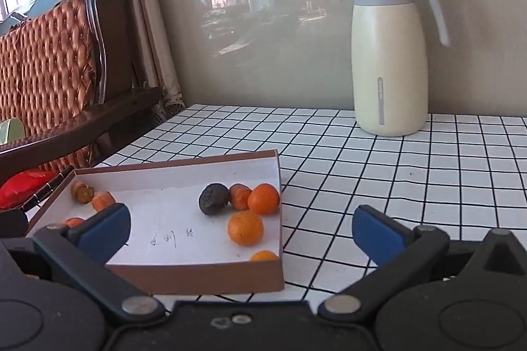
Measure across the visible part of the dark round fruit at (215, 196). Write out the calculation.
True size ≈ 4.3 cm
Edge pixels: (202, 212), (226, 186)
Size in pixels = √((226 − 202)² + (212 − 186)²) = 35 px
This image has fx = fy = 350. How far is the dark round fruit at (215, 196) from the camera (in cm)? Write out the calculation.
Depth = focal length × true size / size in pixels = 350 × 4.3 / 35 = 43.0 cm
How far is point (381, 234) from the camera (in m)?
0.104
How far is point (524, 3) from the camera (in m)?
0.428
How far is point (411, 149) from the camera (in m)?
0.484
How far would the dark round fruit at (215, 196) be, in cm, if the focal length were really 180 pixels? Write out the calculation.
Depth = focal length × true size / size in pixels = 180 × 4.3 / 35 = 22.1 cm
